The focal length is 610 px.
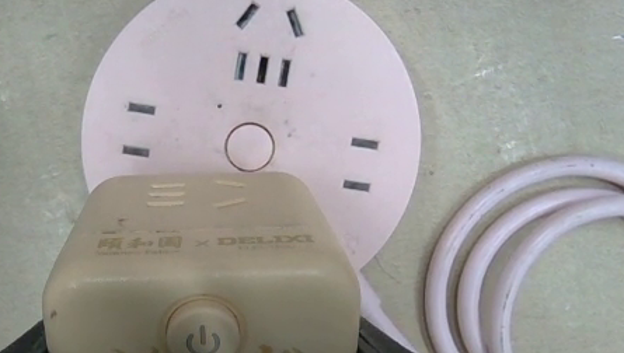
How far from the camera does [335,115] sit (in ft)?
0.596

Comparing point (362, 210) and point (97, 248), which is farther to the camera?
point (362, 210)

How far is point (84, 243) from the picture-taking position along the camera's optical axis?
0.349 feet

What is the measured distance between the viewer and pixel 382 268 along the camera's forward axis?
0.220m

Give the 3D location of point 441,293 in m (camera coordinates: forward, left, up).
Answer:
(0.219, -0.044, -0.041)

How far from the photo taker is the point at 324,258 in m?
0.106

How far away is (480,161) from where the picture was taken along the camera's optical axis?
220 millimetres

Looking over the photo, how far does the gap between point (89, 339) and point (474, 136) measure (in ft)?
0.516

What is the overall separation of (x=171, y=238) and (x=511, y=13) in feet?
0.500

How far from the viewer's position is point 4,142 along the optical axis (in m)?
0.197

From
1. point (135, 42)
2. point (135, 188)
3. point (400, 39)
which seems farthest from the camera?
point (400, 39)

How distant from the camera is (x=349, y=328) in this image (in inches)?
4.20

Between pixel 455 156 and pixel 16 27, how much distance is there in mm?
155

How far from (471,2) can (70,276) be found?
164mm

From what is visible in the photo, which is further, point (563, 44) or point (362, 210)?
point (563, 44)

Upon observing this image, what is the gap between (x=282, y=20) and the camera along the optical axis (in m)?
0.176

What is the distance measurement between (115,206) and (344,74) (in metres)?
0.083

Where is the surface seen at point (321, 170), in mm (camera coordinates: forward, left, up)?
(183, -2, 2)

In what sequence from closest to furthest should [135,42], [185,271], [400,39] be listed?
1. [185,271]
2. [135,42]
3. [400,39]

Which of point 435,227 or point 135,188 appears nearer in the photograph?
point 135,188

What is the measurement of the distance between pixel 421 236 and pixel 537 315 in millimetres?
53

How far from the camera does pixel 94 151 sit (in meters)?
0.174

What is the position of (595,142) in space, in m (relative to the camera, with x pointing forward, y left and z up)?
(0.224, -0.095, 0.011)
